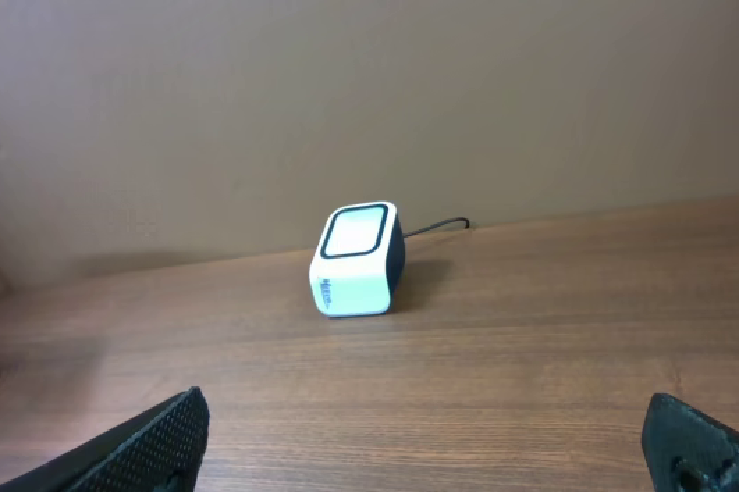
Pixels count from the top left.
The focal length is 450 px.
Q1. Project the fingertip-to-scanner at (355, 260) vector onto the approach axis: how long is it? Answer in centimetres. Answer in JSON.
A1. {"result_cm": 35.7}

Q2. How far is the scanner at (355, 260) laterally from where the fingertips are? Answer in centimetres. Answer in JSON. Count left as positive.
A2. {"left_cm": 7.6}

